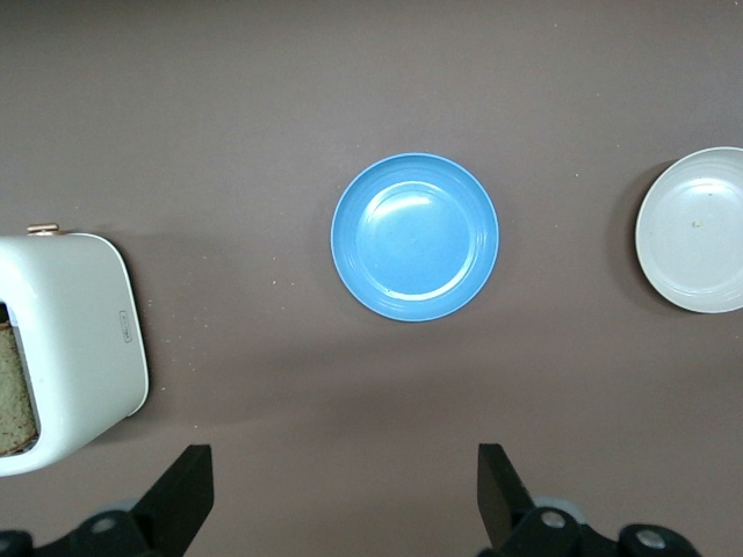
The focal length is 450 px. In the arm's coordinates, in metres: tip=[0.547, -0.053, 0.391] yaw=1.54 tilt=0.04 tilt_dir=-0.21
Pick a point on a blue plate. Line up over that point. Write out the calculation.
Blue plate: at (413, 232)
Going straight down, the gripper lands at: (369, 293)
Error right in the picture: about 0.055 m
Error up in the picture: about 0.073 m
Picture right, in the arm's axes = (cos(yaw), sin(yaw)) = (cos(1.54), sin(1.54)) = (0.031, 1.000)
Picture up, in the arm's axes = (-sin(yaw), cos(yaw)) = (-1.000, 0.031)
Move = error right * picture right + error up * picture up = 0.055 * (0.031, 1.000) + 0.073 * (-1.000, 0.031) = (-0.071, 0.057) m
New position = tip + move = (0.547, -0.053) + (-0.071, 0.057) = (0.476, 0.004) m
Distance to move = sqrt((-0.071)^2 + 0.057^2) = 0.091 m
Already lined up (within 0.02 m)? 0.091 >= 0.02, so no
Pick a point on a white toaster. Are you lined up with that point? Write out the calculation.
White toaster: at (65, 289)
Going straight down, the gripper lands at: (369, 293)
Error right in the picture: about -0.291 m
Error up in the picture: about 0.026 m
Picture right, in the arm's axes = (cos(yaw), sin(yaw)) = (cos(1.54), sin(1.54)) = (0.031, 1.000)
Picture up, in the arm's axes = (-sin(yaw), cos(yaw)) = (-1.000, 0.031)
Move = error right * picture right + error up * picture up = -0.291 * (0.031, 1.000) + 0.026 * (-1.000, 0.031) = (-0.035, -0.290) m
New position = tip + move = (0.547, -0.053) + (-0.035, -0.290) = (0.512, -0.343) m
Distance to move = sqrt((-0.035)^2 + (-0.290)^2) = 0.292 m
Lined up (within 0.02 m)? 0.292 >= 0.02, so no
